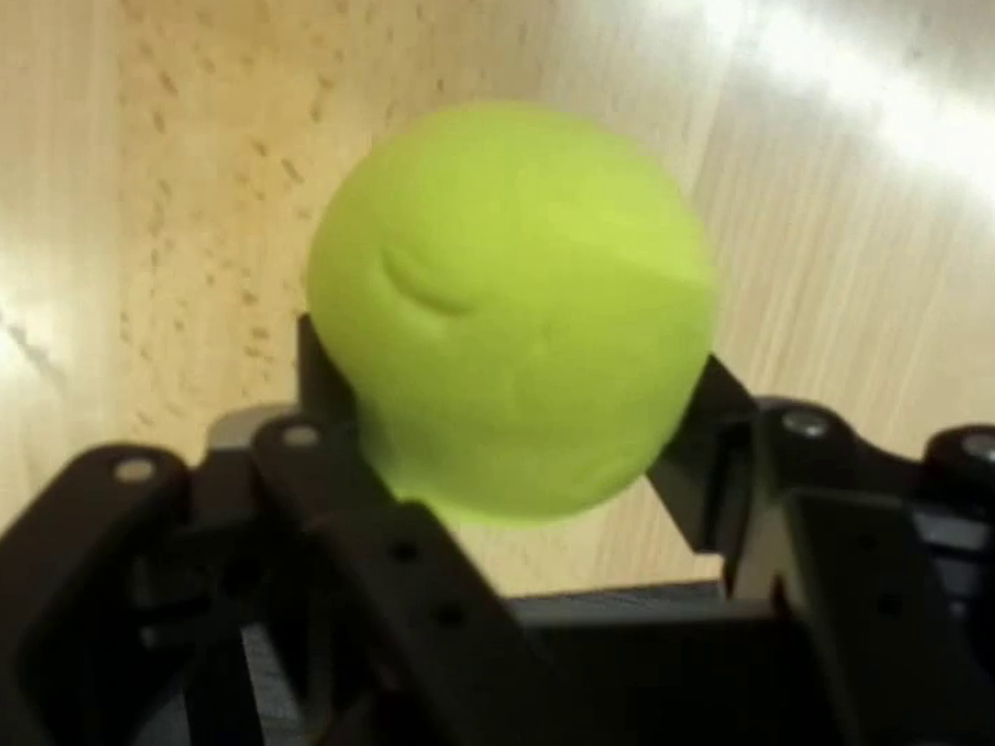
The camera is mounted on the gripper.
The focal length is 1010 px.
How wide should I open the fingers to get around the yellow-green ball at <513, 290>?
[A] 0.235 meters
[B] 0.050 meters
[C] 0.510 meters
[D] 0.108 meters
B
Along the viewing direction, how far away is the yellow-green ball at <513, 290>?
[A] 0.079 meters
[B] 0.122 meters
B
